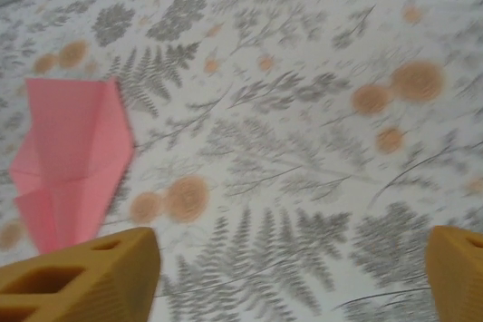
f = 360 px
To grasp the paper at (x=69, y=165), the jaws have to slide left.
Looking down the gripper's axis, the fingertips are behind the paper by 8.2in.
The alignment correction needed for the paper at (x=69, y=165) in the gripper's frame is 8.2in left and 4.6in down.
